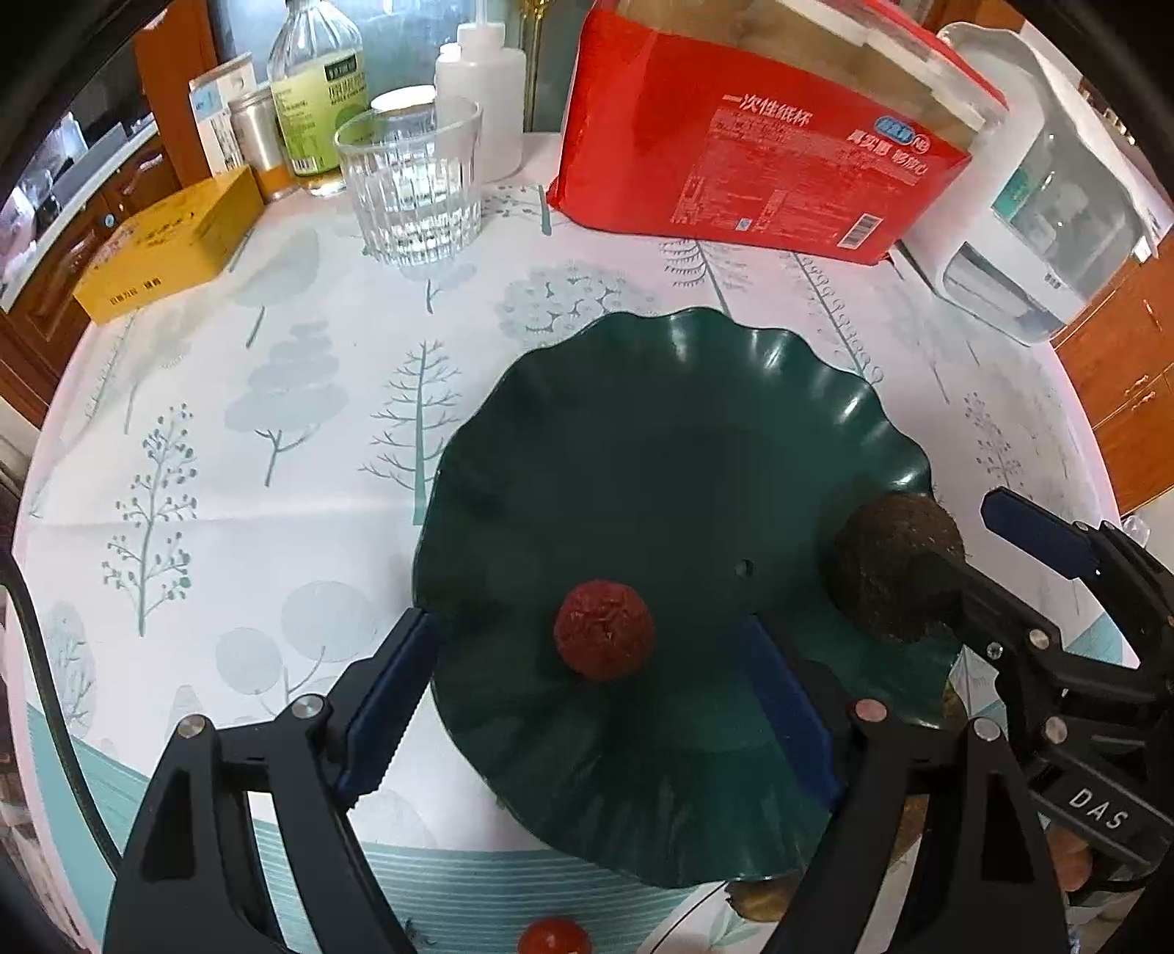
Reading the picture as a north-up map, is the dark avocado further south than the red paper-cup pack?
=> Yes
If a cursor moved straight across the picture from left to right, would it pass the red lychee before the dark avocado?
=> Yes
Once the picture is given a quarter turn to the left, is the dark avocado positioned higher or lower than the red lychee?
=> Higher
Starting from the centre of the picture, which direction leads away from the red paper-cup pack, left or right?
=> Left
